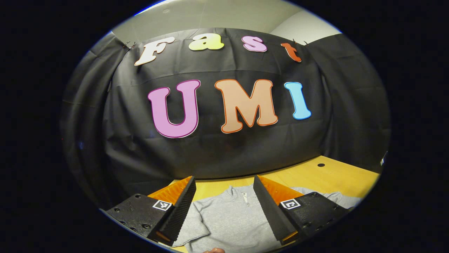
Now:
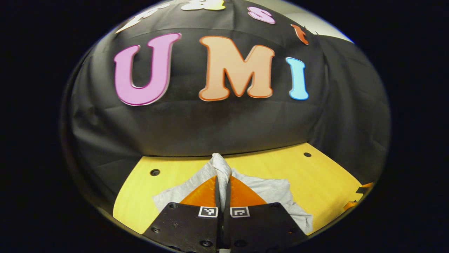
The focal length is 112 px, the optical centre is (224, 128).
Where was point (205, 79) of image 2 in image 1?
[223, 117]
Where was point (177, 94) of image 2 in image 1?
[204, 129]
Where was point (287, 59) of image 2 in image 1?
[285, 84]
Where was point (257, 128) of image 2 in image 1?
[270, 150]
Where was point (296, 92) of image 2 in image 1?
[299, 113]
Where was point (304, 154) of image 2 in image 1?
[318, 165]
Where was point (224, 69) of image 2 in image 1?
[236, 107]
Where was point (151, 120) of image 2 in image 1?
[185, 149]
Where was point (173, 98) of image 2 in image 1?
[201, 133]
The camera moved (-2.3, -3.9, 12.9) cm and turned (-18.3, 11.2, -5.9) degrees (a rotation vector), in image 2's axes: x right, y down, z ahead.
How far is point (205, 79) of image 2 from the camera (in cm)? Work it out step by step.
Match in image 1: (223, 117)
Lens distortion: too large to triangulate
Depth ≈ 38.1 cm
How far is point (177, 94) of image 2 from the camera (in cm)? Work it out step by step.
Match in image 1: (204, 129)
Lens distortion: too large to triangulate
Depth ≈ 37.6 cm
